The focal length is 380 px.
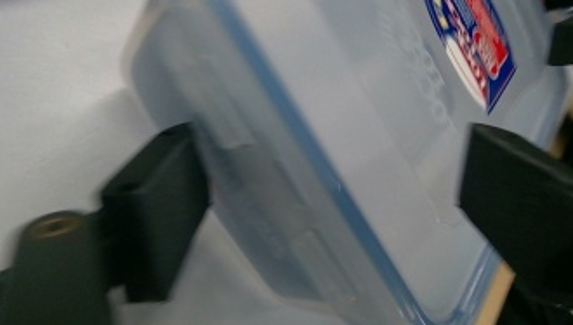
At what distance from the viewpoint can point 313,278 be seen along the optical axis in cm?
11.2

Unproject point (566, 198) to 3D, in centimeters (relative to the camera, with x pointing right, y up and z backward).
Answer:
(5.5, -0.7, -7.0)

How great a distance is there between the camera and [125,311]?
119 millimetres

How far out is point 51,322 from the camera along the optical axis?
5.0 cm

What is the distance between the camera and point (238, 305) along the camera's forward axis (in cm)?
13.6

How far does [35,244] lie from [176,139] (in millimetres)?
36

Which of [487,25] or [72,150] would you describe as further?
[487,25]

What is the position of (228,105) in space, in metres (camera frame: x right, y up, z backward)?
(-0.013, 0.013, -0.085)

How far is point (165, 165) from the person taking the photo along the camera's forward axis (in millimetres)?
80

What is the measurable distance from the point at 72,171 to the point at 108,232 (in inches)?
2.55

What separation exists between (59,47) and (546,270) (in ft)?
0.53

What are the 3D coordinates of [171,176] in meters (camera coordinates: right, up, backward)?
(-0.024, -0.003, -0.082)

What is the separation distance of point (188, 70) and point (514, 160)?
7.8 cm

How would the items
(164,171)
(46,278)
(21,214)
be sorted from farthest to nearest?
(21,214)
(164,171)
(46,278)

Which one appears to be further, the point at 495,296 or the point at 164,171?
the point at 495,296

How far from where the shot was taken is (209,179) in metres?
0.11

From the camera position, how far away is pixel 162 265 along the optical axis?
0.08 m

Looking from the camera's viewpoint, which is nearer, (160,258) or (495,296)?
(160,258)

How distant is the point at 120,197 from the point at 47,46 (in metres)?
0.10

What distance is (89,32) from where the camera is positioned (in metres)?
0.14

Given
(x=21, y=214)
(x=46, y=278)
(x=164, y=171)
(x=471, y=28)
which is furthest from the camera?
(x=471, y=28)

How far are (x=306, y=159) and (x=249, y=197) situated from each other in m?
0.03

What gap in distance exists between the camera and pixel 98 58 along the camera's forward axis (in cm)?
14.2
